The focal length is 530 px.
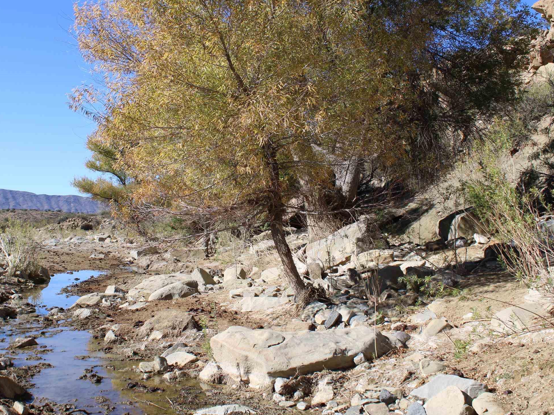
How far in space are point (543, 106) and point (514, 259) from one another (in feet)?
33.1

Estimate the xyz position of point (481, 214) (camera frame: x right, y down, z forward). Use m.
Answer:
(2.77, 0.09, 7.49)

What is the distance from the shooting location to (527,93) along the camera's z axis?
15.2 metres

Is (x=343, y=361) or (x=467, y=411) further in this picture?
(x=343, y=361)

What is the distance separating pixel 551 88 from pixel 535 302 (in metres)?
11.9

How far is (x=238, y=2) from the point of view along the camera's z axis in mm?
6875

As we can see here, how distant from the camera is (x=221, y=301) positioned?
10.3 meters

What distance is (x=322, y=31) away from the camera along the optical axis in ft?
24.7

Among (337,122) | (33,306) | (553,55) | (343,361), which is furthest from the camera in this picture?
(553,55)

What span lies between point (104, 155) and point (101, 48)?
14406 mm

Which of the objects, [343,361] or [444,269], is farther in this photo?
[444,269]

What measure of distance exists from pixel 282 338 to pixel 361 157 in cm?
397

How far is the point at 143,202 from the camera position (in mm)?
8174

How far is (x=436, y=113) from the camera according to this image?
12327 mm

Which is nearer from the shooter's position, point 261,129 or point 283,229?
point 261,129

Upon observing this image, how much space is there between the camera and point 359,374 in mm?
5875

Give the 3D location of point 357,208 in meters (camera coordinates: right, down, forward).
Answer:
(1.17, 0.01, 7.91)

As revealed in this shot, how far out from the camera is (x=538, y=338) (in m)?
5.38

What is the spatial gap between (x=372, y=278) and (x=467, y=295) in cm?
153

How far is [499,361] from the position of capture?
523 cm

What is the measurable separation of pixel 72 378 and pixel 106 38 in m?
4.73

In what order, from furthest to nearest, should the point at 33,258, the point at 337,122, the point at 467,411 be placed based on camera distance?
the point at 33,258 → the point at 337,122 → the point at 467,411

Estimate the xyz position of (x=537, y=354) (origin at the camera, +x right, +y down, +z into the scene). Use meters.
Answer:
(2.32, 1.31, 5.04)
